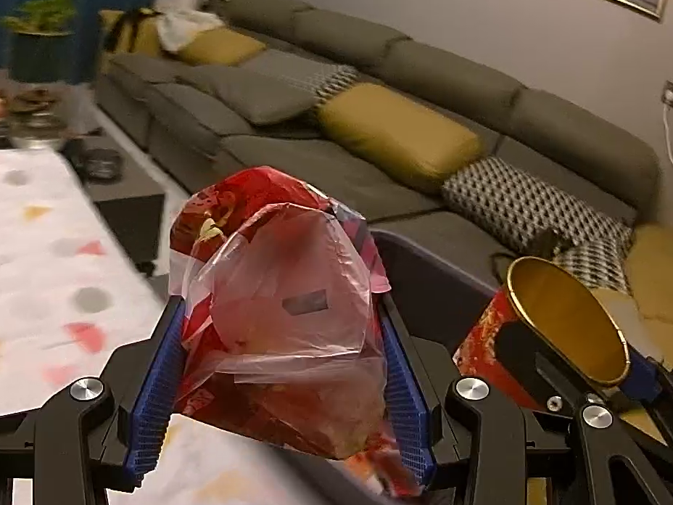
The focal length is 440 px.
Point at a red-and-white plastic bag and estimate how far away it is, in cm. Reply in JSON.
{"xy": [275, 271], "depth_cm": 11.3}
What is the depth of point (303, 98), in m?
1.841
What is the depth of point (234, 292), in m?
0.110
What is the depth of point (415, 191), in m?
1.540
